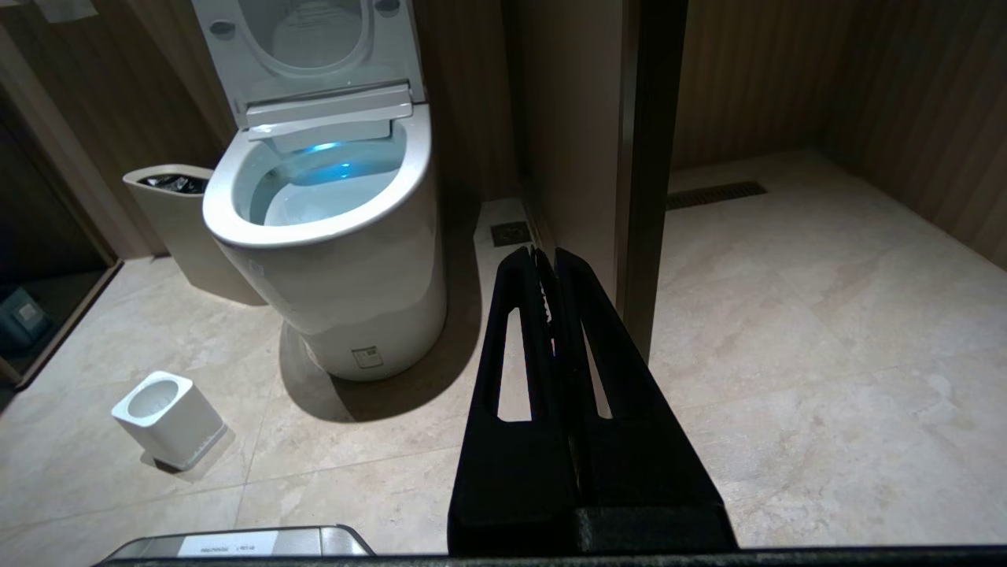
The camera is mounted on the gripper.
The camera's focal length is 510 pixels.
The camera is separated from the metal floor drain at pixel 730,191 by 1.351 meters.
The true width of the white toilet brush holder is 0.164 meters.
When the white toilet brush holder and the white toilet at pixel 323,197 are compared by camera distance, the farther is the white toilet.
